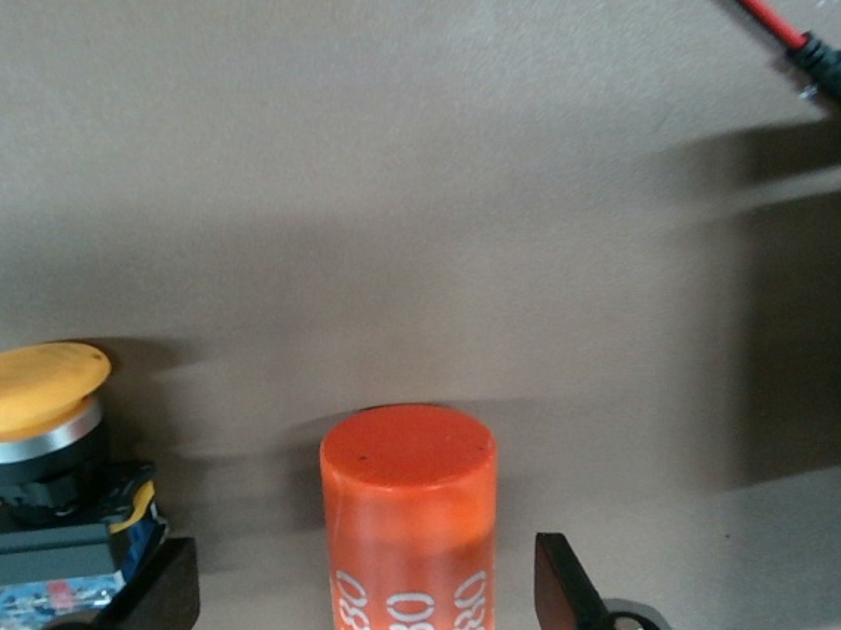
<question>Which object has less sideways clearance from the picture's left border, the orange cylinder at (409, 539) or the yellow button at (34, 472)?</question>
<answer>the yellow button</answer>
<question>Which side of the orange cylinder at (409, 539), left or right, should a spoon go if it must sit between the orange cylinder at (409, 539) and the yellow button at (34, 472) in the picture?</question>
<answer>left</answer>
